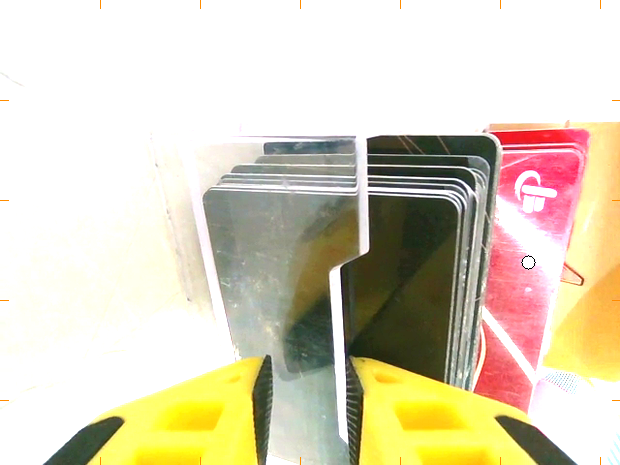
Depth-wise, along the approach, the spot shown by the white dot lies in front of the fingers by 16 mm.
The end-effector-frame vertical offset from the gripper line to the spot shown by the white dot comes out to 23 mm up.
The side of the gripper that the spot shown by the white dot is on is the right.
